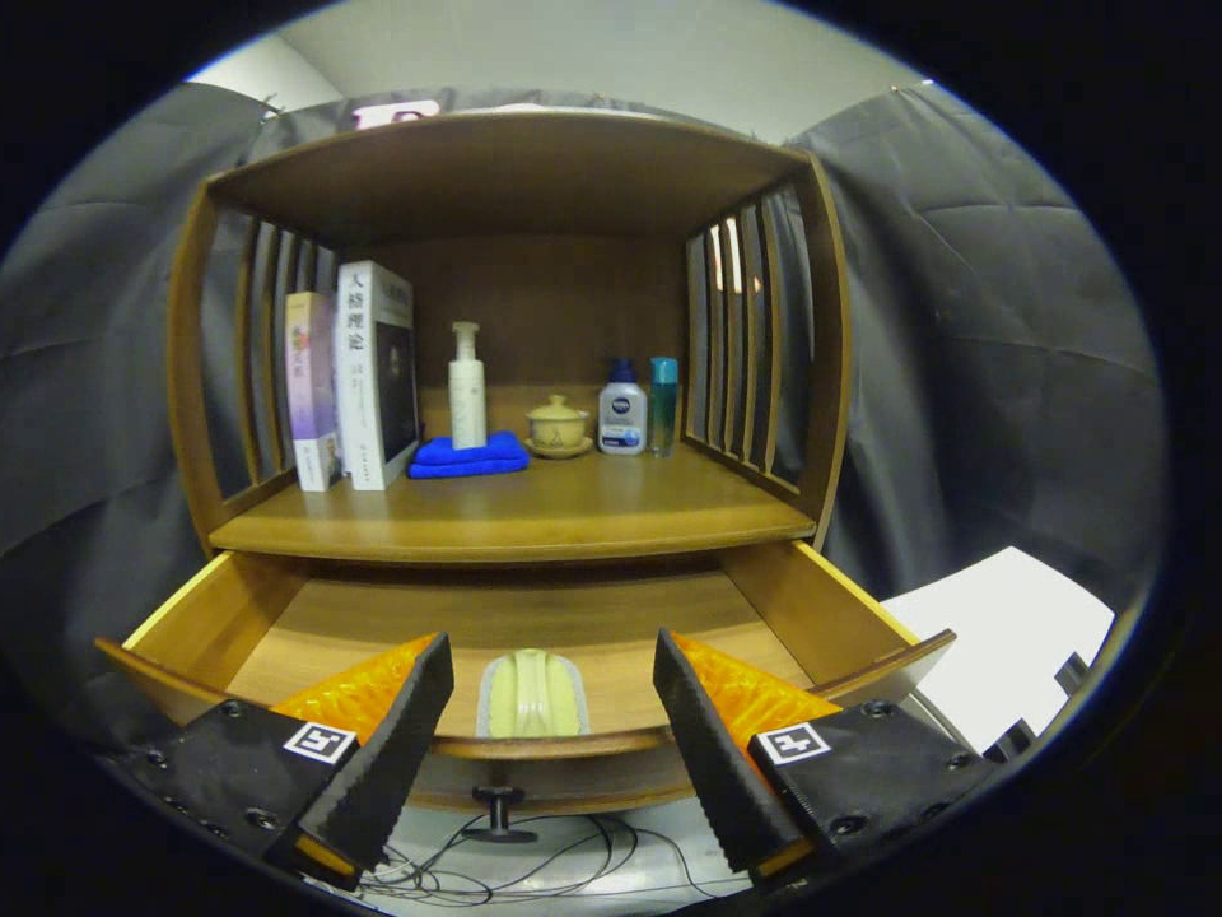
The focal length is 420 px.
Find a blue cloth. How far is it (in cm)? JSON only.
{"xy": [499, 456], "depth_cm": 45.6}
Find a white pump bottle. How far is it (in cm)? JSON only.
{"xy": [466, 371], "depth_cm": 47.5}
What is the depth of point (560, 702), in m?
0.241
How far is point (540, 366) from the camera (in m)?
0.579
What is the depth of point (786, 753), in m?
0.056
